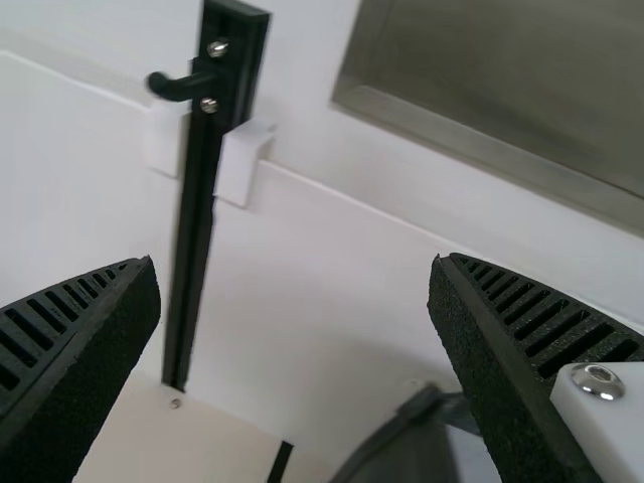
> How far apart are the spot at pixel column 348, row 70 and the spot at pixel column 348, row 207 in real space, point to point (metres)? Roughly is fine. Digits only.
0.18
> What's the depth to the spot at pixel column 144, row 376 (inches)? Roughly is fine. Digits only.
22
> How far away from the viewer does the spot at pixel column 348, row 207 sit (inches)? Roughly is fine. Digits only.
13
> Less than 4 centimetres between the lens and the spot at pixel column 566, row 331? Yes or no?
no
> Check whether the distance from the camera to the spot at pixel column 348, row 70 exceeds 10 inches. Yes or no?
yes
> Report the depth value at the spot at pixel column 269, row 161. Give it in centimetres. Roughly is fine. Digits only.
35
